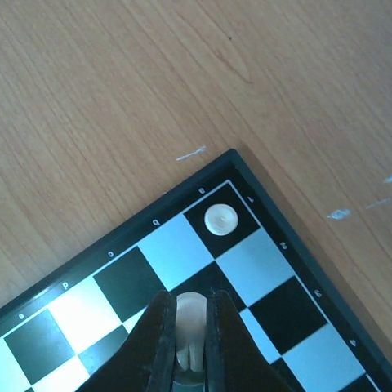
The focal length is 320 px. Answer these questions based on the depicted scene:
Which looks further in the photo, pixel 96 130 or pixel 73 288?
pixel 96 130

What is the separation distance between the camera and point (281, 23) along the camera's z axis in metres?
0.206

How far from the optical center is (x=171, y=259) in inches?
7.10

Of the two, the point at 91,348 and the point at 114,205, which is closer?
the point at 91,348

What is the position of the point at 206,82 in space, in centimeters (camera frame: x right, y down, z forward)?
(0.6, -7.3, 20.5)

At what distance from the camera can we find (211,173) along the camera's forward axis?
0.602 feet

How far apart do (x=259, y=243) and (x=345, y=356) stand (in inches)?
2.98

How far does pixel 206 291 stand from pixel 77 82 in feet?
0.511

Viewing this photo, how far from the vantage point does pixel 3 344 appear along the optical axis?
180 millimetres

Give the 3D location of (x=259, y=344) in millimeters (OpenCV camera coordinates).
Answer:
(35, 81, 175)

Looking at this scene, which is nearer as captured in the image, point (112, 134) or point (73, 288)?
point (73, 288)

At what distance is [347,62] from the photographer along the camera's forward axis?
20.2 cm

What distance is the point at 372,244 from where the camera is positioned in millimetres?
192

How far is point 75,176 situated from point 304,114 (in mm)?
150

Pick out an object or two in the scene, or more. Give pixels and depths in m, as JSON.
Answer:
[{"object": "board", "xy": [284, 315], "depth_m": 0.176}]

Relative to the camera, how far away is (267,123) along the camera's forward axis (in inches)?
7.91

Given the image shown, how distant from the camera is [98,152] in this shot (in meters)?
0.204

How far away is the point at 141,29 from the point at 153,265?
15.3 centimetres
